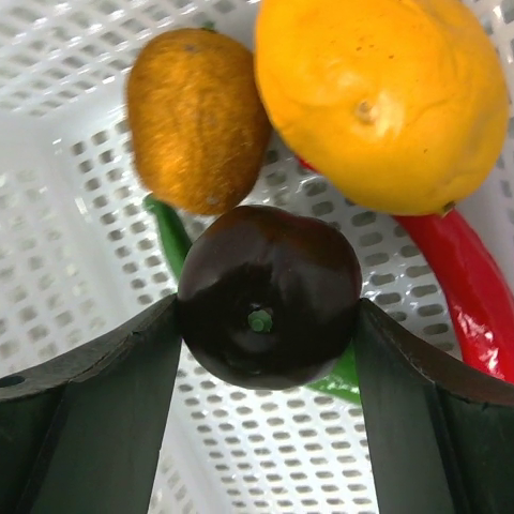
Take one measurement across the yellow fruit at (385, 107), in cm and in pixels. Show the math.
Actual size ≈ 6.8 cm
Opposite edges: (266, 107), (507, 107)
Apparent size = 507 − 266 = 241 px
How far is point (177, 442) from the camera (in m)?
0.244
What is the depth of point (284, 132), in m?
0.129
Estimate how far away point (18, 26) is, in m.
0.137
